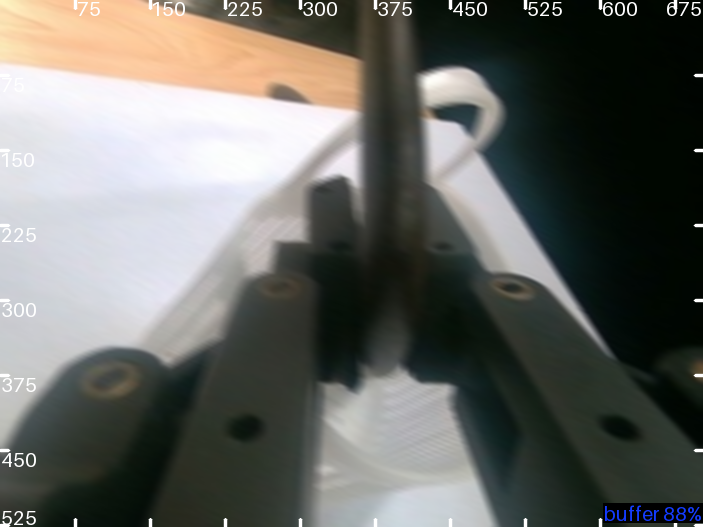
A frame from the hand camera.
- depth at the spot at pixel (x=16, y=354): 15.3 cm
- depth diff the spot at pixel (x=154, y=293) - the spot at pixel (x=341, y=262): 11.0 cm
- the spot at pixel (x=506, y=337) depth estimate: 7.0 cm
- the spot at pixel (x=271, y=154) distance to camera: 29.7 cm
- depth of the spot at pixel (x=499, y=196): 52.1 cm
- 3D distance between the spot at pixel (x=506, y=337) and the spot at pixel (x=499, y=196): 47.9 cm
